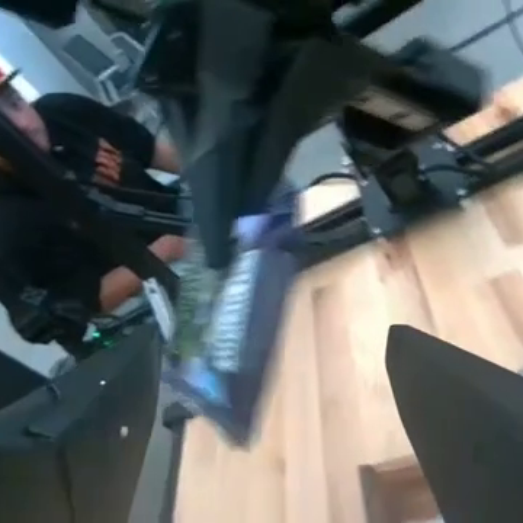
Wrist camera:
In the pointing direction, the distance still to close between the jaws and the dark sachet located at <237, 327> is 30 millimeters.
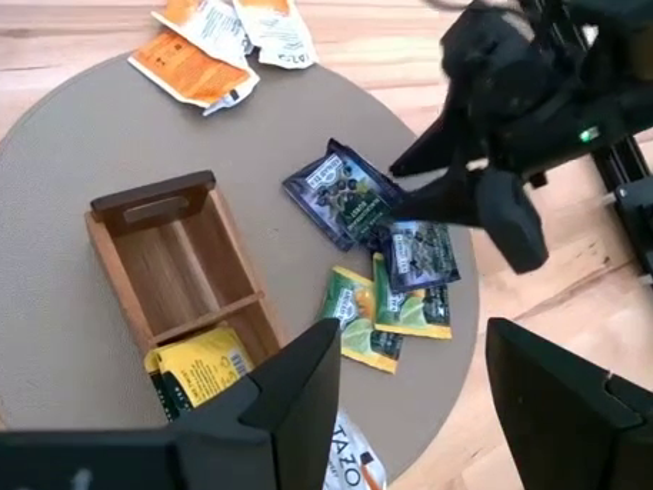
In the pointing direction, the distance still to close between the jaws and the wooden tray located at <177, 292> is 185 millimeters.
